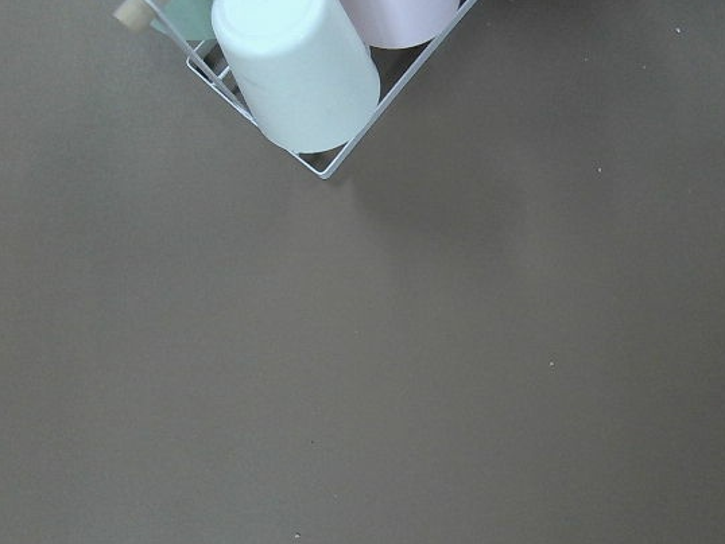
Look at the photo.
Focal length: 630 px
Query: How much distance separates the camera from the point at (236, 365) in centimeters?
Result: 44.3
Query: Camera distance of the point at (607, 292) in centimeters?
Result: 41.2
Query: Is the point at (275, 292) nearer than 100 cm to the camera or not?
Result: Yes.
